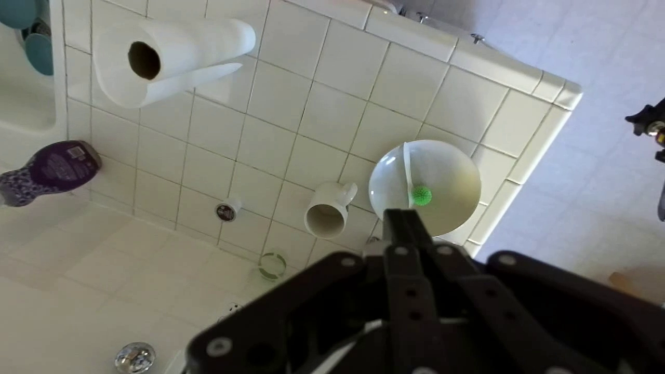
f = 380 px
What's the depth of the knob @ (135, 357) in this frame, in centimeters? roughly 33.5cm
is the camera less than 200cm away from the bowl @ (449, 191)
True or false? true
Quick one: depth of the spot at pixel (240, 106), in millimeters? roughly 763mm
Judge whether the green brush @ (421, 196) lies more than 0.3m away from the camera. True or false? true
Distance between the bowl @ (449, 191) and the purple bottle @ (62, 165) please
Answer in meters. roughly 0.803m
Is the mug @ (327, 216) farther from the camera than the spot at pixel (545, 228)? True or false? false
